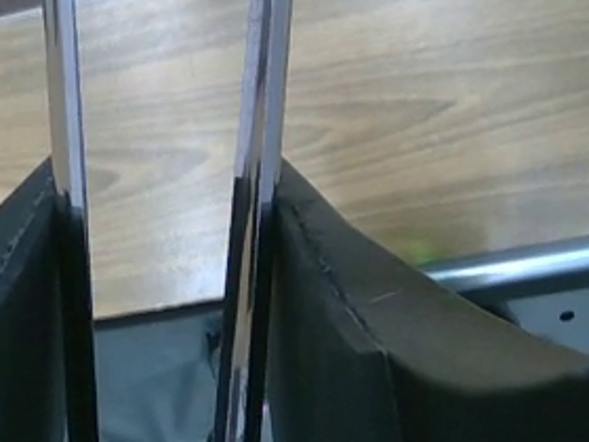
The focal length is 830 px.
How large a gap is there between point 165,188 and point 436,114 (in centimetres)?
10.4

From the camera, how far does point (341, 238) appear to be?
10.5 centimetres

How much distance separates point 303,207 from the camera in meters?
0.114

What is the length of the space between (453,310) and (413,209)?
0.251 m

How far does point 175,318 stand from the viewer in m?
0.354

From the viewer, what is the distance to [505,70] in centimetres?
29.8

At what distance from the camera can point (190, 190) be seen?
314 mm

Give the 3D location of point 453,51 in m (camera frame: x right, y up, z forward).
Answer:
(0.054, 0.059, 0.291)

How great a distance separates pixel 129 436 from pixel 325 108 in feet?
0.644

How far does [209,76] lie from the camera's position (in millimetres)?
284

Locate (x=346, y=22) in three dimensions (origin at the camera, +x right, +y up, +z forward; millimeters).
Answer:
(17, 67, 278)

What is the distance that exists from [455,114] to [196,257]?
0.377 feet

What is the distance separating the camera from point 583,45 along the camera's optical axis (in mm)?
295

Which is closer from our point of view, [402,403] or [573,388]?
[573,388]

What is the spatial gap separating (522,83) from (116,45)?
0.471ft

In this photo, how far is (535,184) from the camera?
332 mm

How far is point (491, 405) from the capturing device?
0.047 meters

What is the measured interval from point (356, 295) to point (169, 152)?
223mm

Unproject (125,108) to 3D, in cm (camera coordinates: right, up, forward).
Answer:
(-6.1, 4.0, 28.8)
